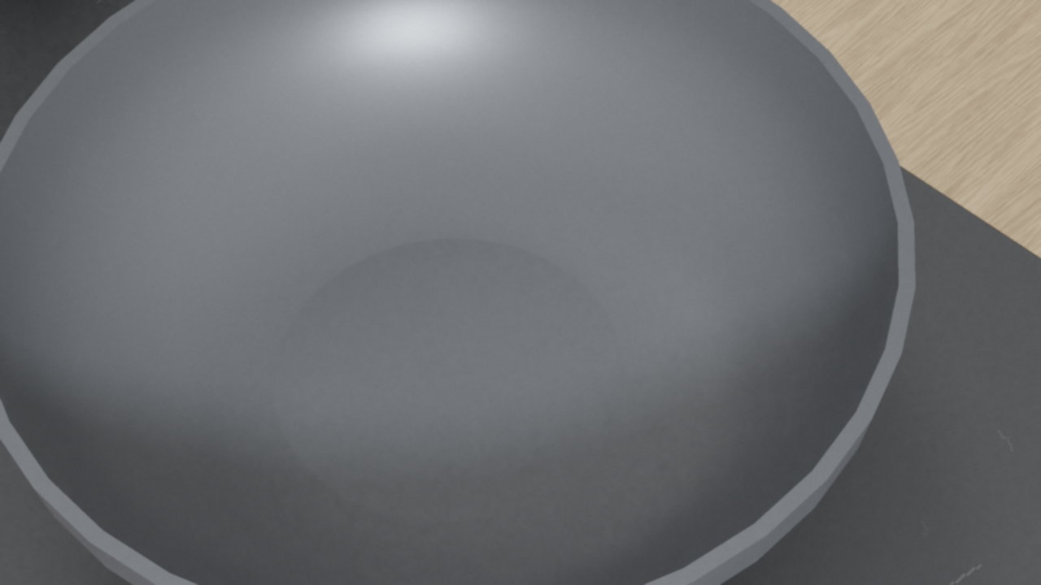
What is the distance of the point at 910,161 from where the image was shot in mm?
1606

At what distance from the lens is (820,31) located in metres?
1.687

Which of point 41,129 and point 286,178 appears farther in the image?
point 286,178

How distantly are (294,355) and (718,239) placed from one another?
0.294 ft

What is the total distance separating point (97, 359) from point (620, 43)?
0.420 feet

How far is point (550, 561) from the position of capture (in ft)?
1.410

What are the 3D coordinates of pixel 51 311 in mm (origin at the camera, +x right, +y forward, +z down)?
(-91, 443, 4)

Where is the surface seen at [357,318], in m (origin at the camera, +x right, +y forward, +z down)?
(-0.033, 0.468, 0.005)

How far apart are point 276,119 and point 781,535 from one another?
0.156 meters

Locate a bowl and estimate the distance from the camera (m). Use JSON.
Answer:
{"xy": [445, 289], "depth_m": 0.472}

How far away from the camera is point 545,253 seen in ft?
1.567

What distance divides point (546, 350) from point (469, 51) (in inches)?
2.80

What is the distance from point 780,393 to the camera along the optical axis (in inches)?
17.29

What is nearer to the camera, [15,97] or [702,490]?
[702,490]

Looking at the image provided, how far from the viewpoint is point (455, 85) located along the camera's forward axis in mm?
491

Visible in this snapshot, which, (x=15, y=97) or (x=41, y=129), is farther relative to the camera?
(x=15, y=97)

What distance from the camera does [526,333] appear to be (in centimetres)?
46.5

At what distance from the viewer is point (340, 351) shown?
0.463 meters
